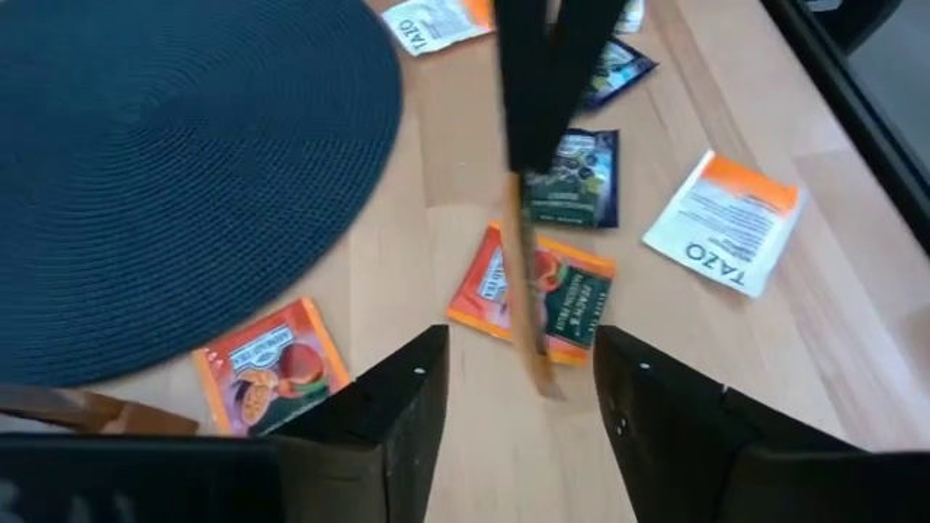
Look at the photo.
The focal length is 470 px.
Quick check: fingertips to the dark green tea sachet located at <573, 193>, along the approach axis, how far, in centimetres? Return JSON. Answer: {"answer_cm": 18.2}
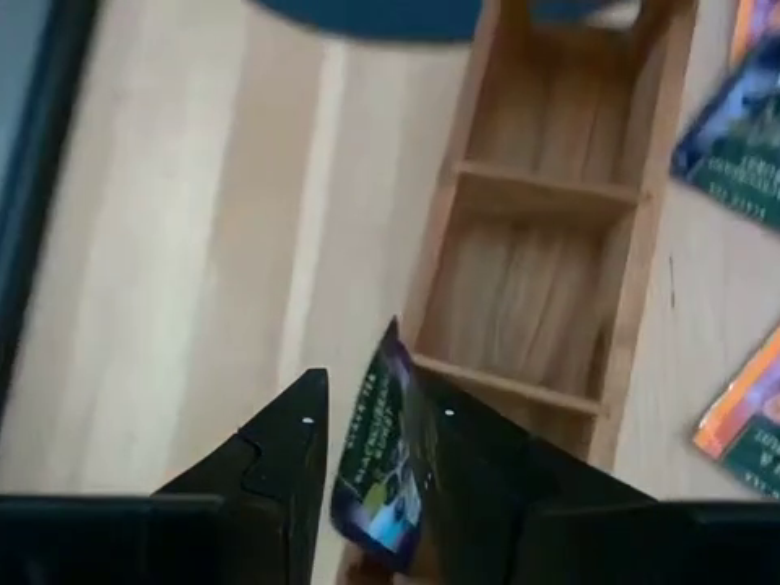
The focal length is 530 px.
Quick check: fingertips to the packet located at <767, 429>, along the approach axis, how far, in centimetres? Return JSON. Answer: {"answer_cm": 7.6}
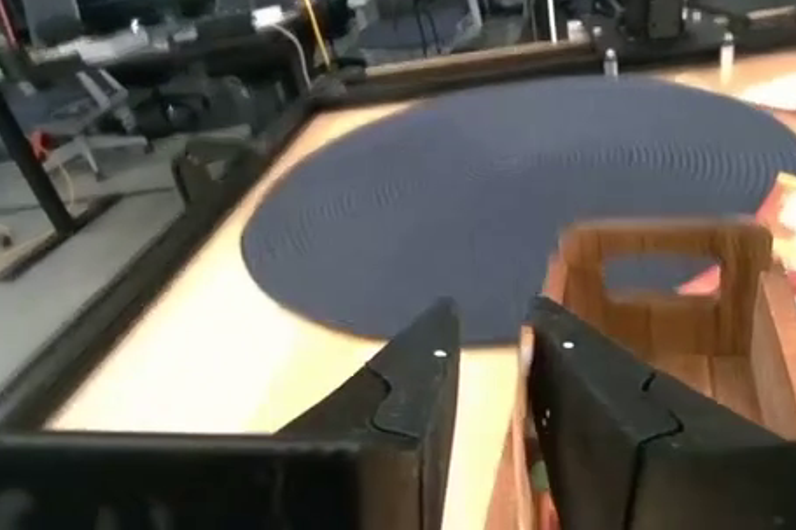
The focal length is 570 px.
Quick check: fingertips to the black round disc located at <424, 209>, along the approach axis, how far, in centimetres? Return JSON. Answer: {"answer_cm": 25.8}
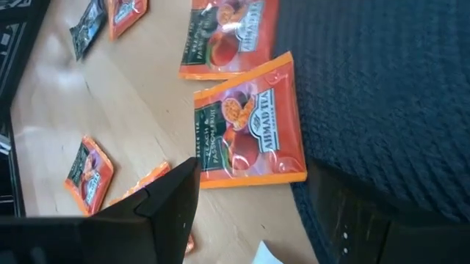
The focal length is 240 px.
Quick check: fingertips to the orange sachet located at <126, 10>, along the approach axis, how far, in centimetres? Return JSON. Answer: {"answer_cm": 17.4}
